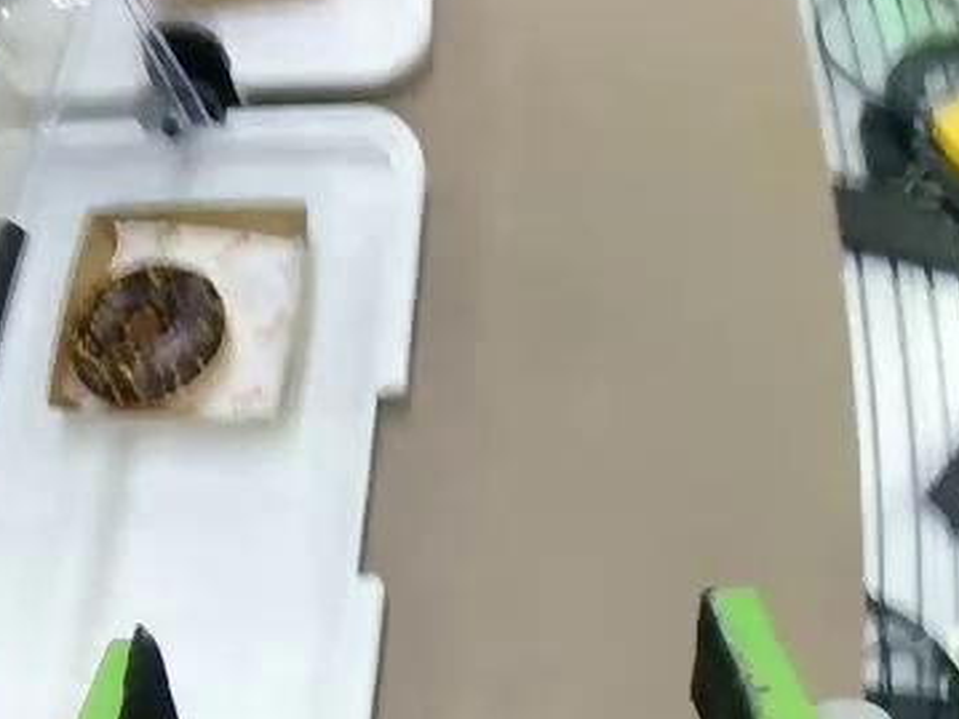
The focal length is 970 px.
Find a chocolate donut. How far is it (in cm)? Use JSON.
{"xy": [145, 332], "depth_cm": 53.9}
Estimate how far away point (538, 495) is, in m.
0.497
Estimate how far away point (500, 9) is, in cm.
62.8
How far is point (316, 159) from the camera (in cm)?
58.6
